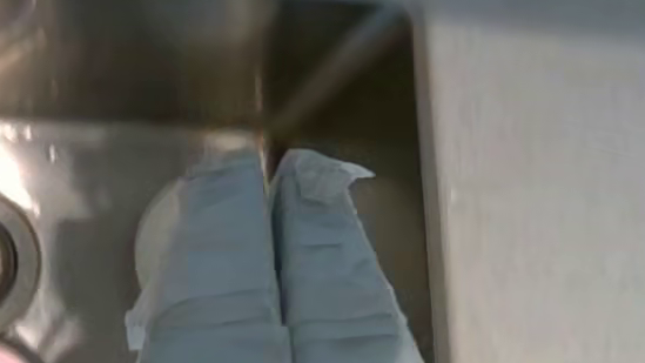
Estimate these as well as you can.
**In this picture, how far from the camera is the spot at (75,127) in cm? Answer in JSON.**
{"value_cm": 57.0}

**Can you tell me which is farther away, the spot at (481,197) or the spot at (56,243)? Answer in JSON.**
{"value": "spot at (56,243)"}

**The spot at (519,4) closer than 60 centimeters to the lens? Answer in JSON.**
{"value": true}

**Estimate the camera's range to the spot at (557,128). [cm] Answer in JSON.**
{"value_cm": 46.0}

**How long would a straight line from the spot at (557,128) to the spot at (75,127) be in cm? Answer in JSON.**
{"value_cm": 34.0}

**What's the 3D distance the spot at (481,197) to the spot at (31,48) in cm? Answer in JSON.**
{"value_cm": 28.3}

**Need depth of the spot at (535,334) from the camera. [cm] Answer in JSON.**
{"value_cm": 42.3}

